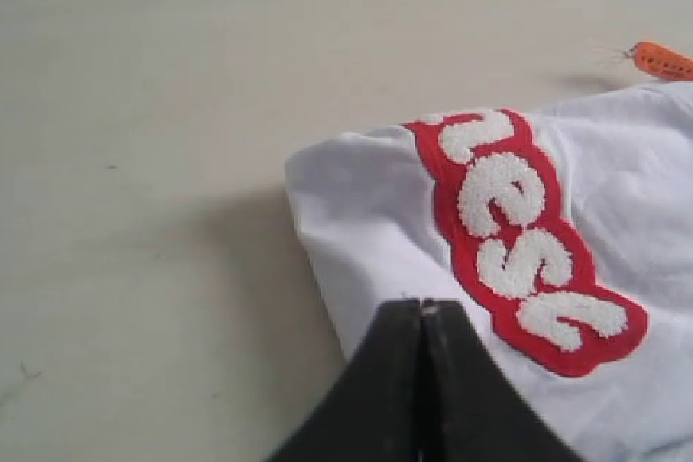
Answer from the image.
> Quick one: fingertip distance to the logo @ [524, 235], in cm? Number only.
22.8
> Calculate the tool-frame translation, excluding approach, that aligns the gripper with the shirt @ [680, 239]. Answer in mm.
right 127, down 86
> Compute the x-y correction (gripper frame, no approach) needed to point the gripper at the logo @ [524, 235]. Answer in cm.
right 5.0, down 8.1
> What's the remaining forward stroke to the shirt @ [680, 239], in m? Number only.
0.213
